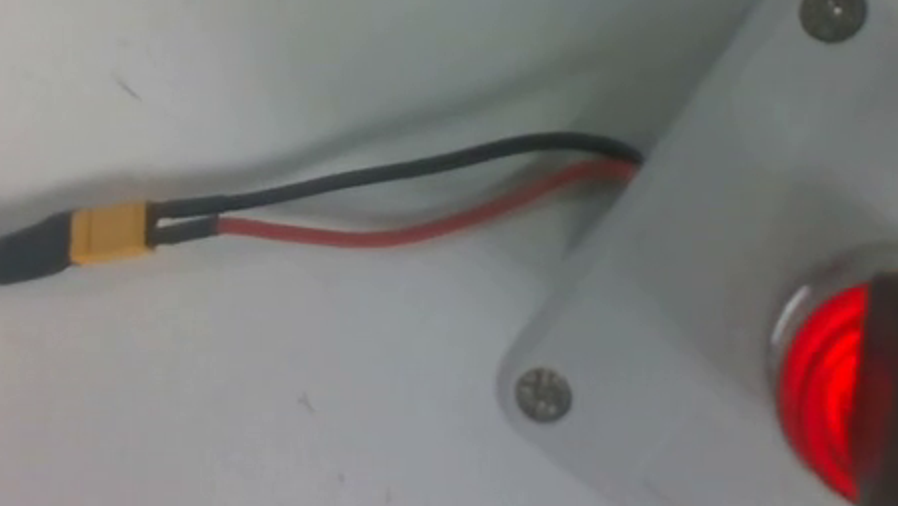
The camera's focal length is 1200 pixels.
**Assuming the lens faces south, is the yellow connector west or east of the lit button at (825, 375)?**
east

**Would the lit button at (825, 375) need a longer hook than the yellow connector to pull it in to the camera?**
no

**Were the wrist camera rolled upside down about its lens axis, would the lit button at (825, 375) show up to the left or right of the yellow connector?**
left

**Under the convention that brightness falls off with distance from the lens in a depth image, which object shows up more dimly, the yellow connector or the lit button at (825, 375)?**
the yellow connector

